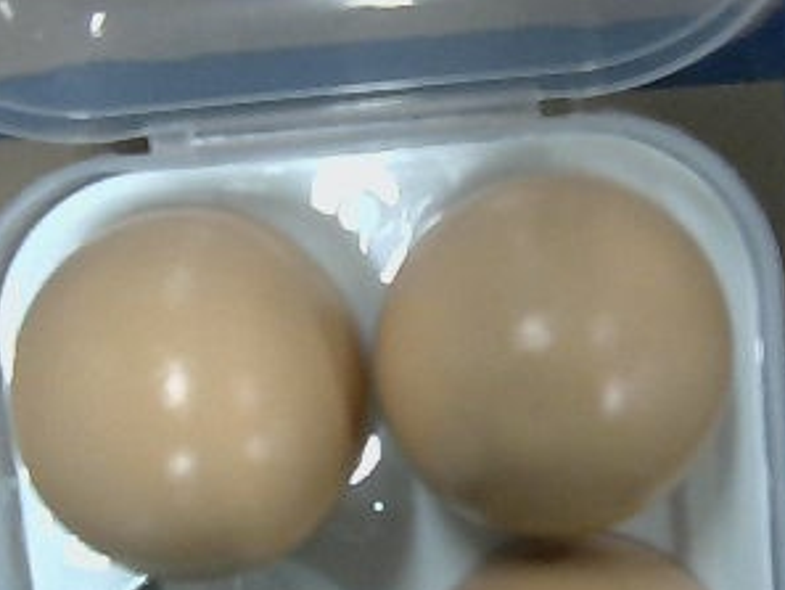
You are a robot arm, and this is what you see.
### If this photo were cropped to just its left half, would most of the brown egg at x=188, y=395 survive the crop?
yes

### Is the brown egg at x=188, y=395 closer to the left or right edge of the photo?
left

